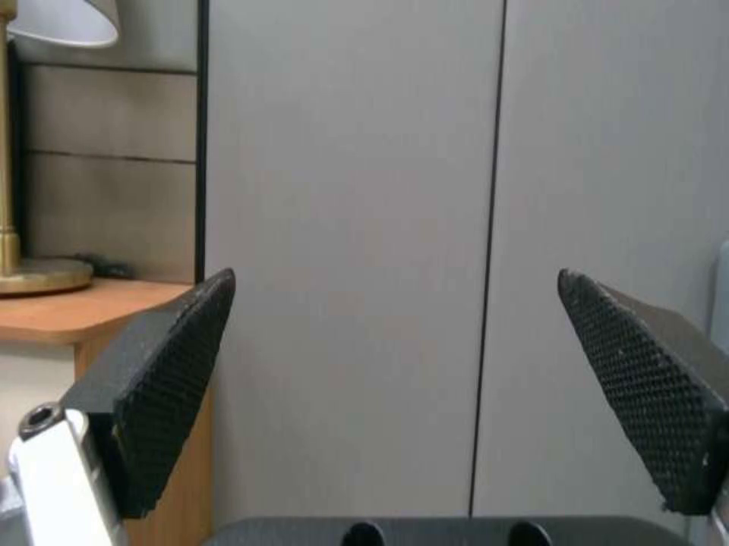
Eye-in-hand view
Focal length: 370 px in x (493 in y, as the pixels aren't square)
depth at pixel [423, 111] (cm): 65.4
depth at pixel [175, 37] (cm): 67.8
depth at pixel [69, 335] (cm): 41.0
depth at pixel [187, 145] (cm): 70.0
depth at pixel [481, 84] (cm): 63.8
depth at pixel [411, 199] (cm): 67.7
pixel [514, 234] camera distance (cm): 66.6
